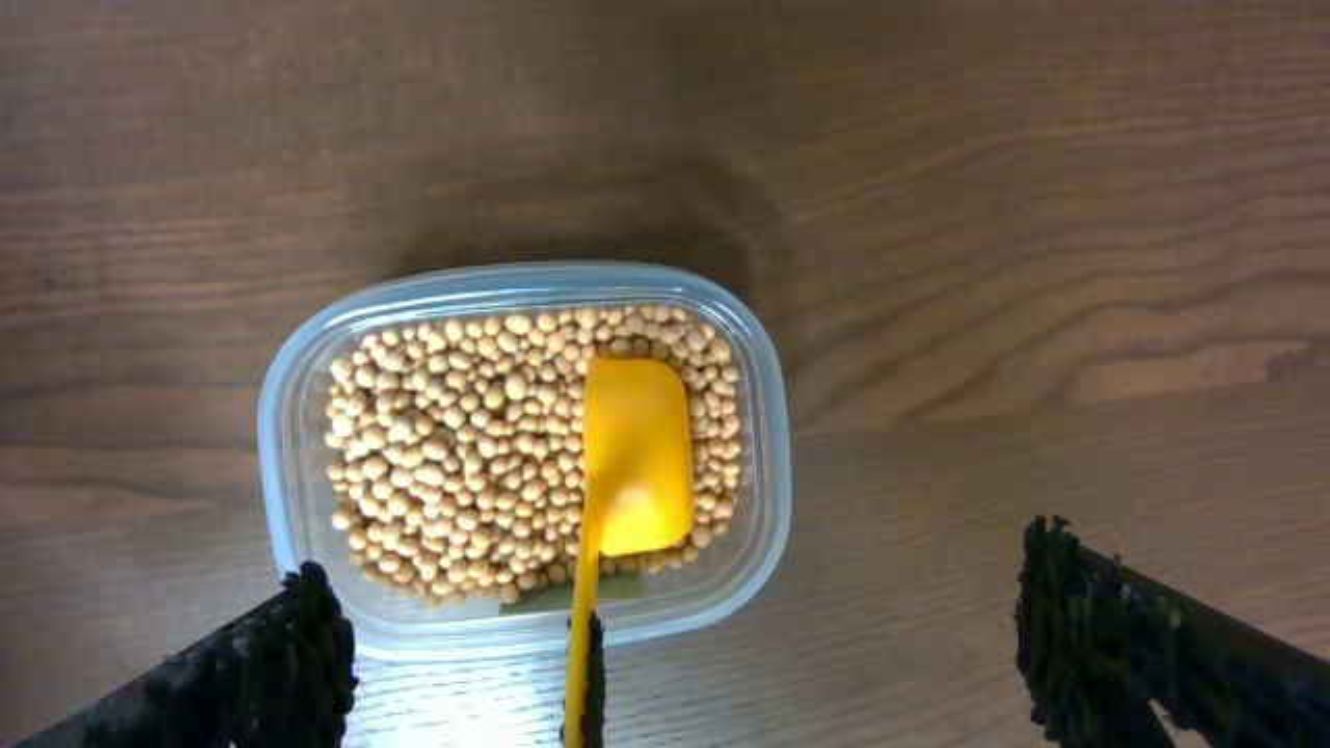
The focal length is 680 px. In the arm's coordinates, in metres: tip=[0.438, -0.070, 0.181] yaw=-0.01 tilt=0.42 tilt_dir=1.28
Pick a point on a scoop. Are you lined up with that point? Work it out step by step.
Scoop: pixel (634, 418)
Going straight down, the gripper lands at: (613, 475)
Gap right in the picture ≈ 0.007 m
Gap up in the picture ≈ 0.018 m
Picture right, in the arm's axes = (cos(yaw), sin(yaw)) = (cos(-0.01), sin(-0.01)) = (1.000, -0.010)
Picture up, in the arm's axes = (-sin(yaw), cos(yaw)) = (0.010, 1.000)
Move = gap right × picture right + gap up × picture up = 0.007 × (1.000, -0.010) + 0.018 × (0.010, 1.000) = (0.007, 0.018) m
New position = tip + move = (0.438, -0.070) + (0.007, 0.018) = (0.445, -0.052) m
Length of the move = √(0.007² + 0.018²) = 0.019 m
Lined up (within 0.02 m)? 0.019 < 0.02, so yes
